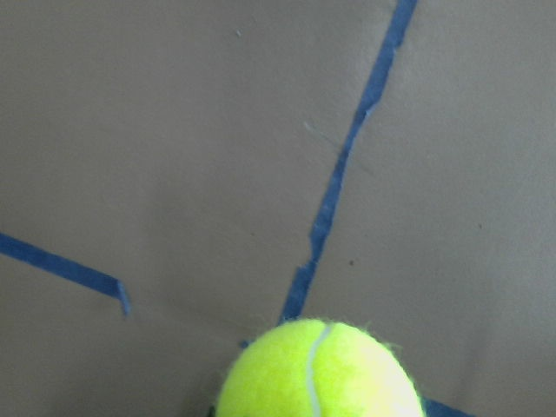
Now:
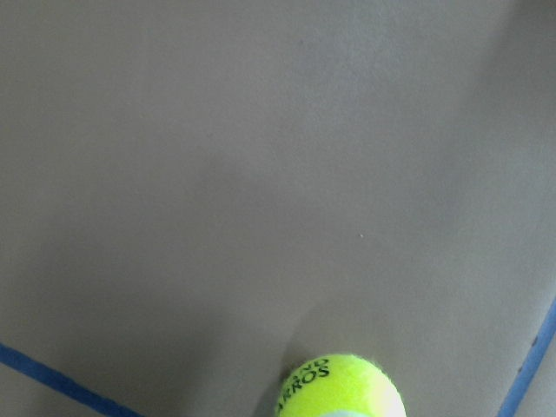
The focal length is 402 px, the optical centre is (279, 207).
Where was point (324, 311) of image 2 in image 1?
out of view
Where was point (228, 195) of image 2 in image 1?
out of view
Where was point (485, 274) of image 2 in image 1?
out of view
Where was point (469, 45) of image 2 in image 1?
out of view
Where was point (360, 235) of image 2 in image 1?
out of view
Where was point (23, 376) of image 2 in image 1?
out of view
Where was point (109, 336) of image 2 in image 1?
out of view
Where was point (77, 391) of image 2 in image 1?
out of view
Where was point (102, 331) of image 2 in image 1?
out of view
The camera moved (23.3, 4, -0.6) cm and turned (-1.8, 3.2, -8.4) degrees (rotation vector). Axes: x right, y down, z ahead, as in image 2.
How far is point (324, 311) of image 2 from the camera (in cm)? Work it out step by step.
Match in image 1: out of view, so can't triangulate
Depth ~ 24.5 cm
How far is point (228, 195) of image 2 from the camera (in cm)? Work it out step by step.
Match in image 1: out of view, so can't triangulate
Depth ~ 24.3 cm
